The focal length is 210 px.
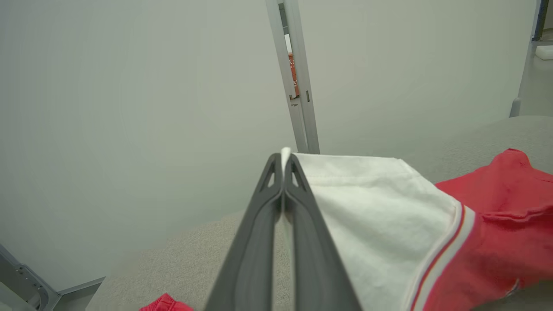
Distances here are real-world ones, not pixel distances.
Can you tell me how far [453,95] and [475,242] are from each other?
0.872m

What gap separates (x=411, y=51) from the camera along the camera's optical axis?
0.671 meters

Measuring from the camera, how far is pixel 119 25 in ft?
1.583

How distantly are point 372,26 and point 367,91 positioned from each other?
7.53 inches

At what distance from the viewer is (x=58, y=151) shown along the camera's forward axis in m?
0.546

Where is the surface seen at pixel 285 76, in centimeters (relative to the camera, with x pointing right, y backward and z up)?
(2.7, -61.8, 21.2)

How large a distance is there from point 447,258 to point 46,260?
3.490 ft

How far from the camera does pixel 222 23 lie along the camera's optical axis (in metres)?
0.532

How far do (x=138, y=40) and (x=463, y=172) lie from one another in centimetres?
75.0

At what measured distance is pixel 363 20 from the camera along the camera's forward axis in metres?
0.603

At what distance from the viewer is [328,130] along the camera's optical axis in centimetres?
71.4

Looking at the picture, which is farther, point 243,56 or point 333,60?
point 333,60

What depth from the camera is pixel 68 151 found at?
0.552 m

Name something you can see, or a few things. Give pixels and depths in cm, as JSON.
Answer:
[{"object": "pale wall", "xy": [130, 108], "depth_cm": 55.2}, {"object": "metal post", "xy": [298, 87], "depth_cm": 63.9}]

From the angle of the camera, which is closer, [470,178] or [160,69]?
[470,178]

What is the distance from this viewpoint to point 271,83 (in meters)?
0.615

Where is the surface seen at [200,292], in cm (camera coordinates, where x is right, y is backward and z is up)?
(-10.3, -28.1, -19.7)

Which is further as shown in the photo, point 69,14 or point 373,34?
point 373,34
